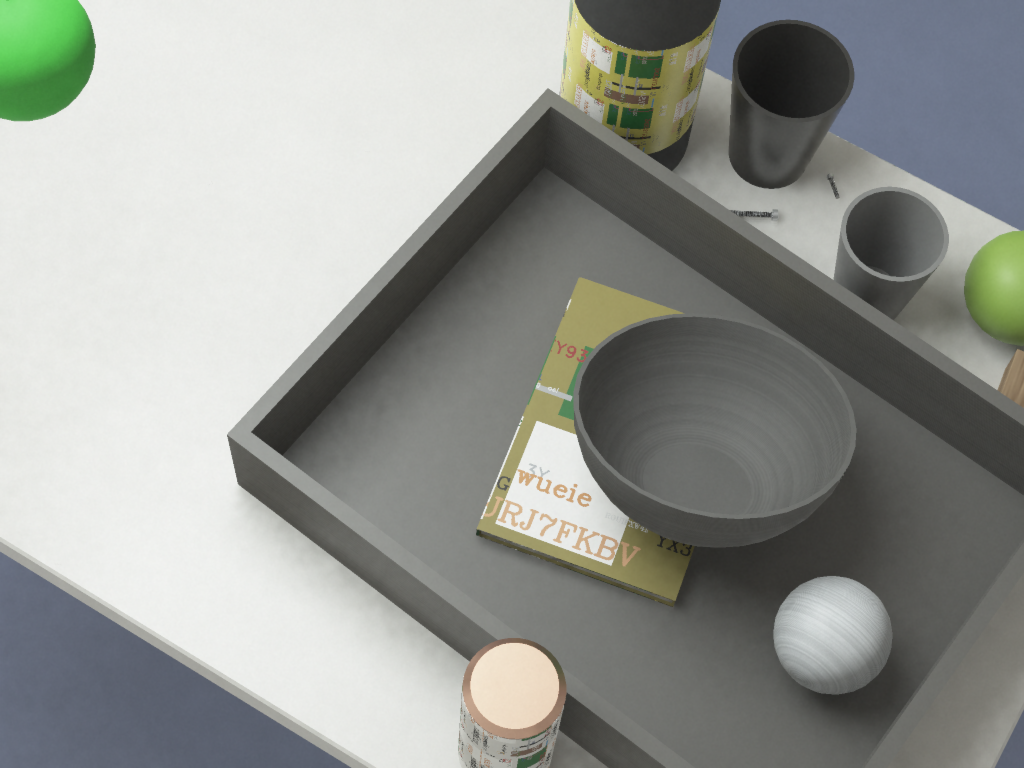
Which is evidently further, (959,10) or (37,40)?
(959,10)

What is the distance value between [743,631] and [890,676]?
0.290 ft

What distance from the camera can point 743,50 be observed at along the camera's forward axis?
1.224 m

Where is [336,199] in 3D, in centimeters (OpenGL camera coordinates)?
(-11.3, 11.9, -127.4)

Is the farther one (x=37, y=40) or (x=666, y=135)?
(x=666, y=135)

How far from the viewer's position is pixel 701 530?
1.078 metres

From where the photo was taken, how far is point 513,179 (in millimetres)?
1248

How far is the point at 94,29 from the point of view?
132.1 centimetres

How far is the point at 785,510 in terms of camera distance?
1.075 metres

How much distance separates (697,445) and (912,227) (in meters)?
0.192

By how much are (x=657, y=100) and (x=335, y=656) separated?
0.382 meters

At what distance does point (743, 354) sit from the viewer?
3.899 ft

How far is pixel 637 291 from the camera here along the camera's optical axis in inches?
49.26

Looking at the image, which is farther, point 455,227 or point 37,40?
point 455,227

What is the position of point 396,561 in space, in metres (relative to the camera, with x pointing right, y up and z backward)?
(-0.064, -0.098, -1.092)

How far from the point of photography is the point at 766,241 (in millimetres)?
1188

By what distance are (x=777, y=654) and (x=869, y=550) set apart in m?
0.102
